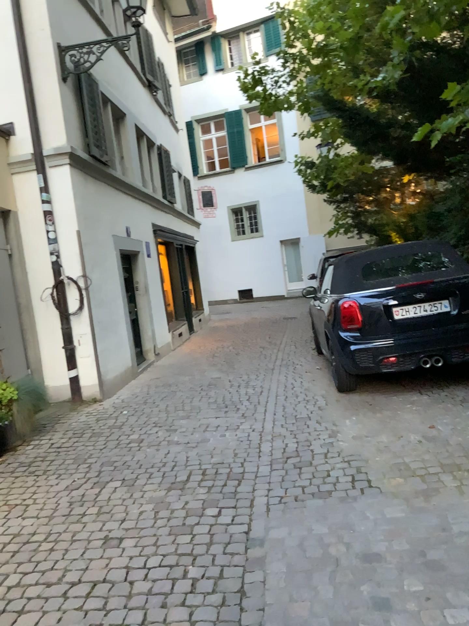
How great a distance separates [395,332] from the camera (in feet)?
16.3

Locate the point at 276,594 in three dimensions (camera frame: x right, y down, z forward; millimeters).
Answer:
(180, 1214, 2205)

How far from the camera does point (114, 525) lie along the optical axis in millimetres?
2971

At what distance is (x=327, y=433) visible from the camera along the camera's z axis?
4.13 meters

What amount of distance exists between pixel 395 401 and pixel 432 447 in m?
1.14

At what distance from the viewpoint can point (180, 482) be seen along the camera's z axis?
3.50 metres

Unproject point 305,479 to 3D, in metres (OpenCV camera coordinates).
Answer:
(0.46, 1.10, 3.32)

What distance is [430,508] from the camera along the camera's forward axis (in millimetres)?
2729

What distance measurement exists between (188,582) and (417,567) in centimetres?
101

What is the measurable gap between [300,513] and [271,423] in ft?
5.67

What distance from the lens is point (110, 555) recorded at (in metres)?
2.66

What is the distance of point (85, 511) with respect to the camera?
3.20 metres

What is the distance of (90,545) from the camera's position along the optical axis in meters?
2.78

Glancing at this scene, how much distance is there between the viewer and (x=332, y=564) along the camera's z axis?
7.68 ft

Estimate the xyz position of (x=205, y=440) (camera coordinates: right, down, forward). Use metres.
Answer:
(-0.23, 1.11, 4.33)
